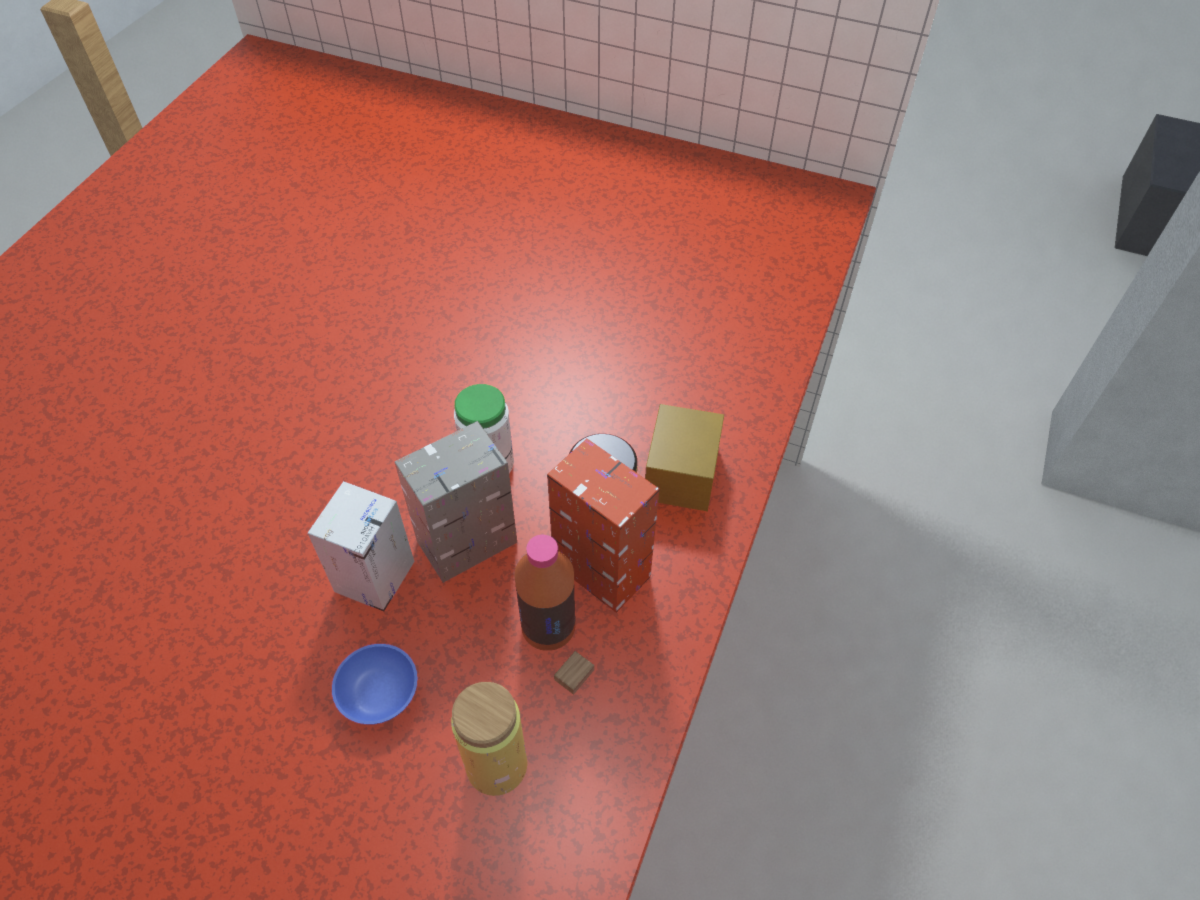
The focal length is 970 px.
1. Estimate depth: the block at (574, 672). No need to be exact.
Estimated at 102 cm.
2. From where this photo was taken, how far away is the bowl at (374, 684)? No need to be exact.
About 102 cm from the camera.
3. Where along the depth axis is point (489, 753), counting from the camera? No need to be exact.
It's roughly 86 cm from the lens.
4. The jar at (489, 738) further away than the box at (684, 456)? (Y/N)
N.
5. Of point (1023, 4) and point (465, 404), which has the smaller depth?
Point (465, 404).
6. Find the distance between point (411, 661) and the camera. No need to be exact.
I'd estimate 102 cm.
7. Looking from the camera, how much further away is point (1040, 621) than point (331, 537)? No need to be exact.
Estimated 93 cm.
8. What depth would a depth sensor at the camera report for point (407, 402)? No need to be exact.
Around 126 cm.
